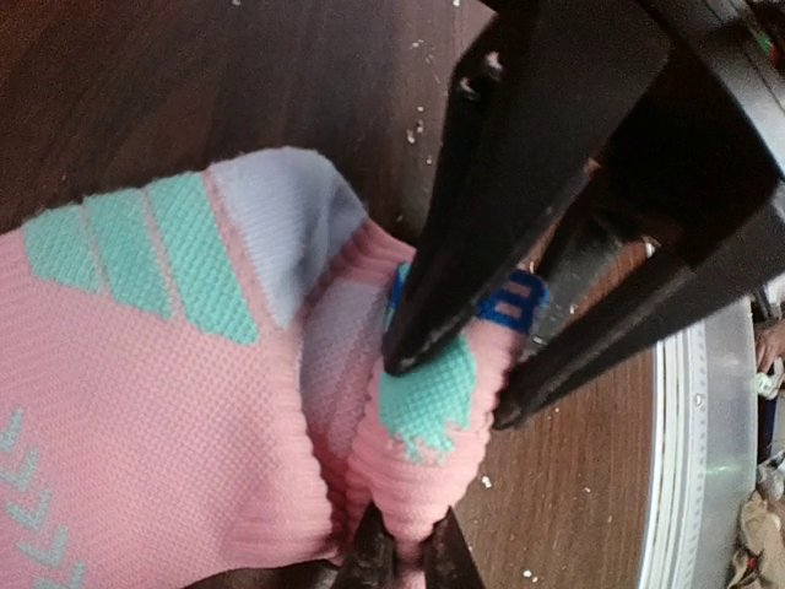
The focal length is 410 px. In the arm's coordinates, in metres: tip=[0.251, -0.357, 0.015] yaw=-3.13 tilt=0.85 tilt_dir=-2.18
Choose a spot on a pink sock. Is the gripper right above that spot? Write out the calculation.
Pink sock: at (191, 318)
Where the gripper would land: (378, 508)
Gap right in the picture ≈ -0.052 m
Gap up in the picture ≈ 0.045 m
Picture right, in the arm's axes = (cos(yaw), sin(yaw)) = (cos(-3.13), sin(-3.13)) = (-1.000, -0.012)
Picture up, in the arm's axes = (-sin(yaw), cos(yaw)) = (0.012, -1.000)
Move = gap right × picture right + gap up × picture up = -0.052 × (-1.000, -0.012) + 0.045 × (0.012, -1.000) = (0.053, -0.044) m
Target = tip + move = (0.251, -0.357) + (0.053, -0.044) = (0.304, -0.401) m
Distance to move = √(0.053² + (-0.044)²) = 0.069 m
Lined up (within 0.02 m)? 0.069 ≥ 0.02, so no
